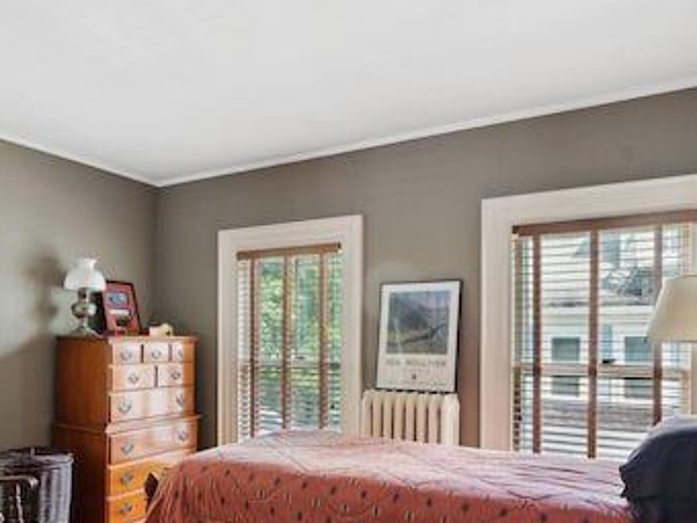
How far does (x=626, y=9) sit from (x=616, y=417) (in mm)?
1973

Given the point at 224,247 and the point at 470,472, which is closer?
the point at 470,472

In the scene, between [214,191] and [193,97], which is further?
[214,191]

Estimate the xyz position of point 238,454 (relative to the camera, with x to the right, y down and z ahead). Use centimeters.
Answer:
(-47, 82, 262)

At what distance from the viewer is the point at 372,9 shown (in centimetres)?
256

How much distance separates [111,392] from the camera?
377 centimetres

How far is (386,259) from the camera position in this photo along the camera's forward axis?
415 cm

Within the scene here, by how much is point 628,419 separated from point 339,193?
2185 millimetres

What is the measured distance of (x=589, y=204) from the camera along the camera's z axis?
3.58 m

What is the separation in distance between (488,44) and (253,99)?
1222 millimetres

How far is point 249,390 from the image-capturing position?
4.55 meters

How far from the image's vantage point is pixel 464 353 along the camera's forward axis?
12.6 ft

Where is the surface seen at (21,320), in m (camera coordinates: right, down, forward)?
(-2.09, 0.38, 3.87)

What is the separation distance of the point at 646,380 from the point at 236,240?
2.76 metres

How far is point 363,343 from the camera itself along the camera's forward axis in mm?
4165

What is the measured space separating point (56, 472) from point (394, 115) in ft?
9.16

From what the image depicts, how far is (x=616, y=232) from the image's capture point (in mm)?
3556

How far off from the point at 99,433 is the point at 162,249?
1.72 metres

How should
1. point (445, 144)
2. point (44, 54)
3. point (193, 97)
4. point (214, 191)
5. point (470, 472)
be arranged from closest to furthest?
1. point (470, 472)
2. point (44, 54)
3. point (193, 97)
4. point (445, 144)
5. point (214, 191)

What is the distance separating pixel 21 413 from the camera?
3798mm

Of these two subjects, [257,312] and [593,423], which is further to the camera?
[257,312]

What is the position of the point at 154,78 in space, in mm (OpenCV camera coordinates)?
(-946, -875, 3110)

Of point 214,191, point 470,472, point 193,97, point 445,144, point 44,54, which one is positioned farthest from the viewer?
point 214,191
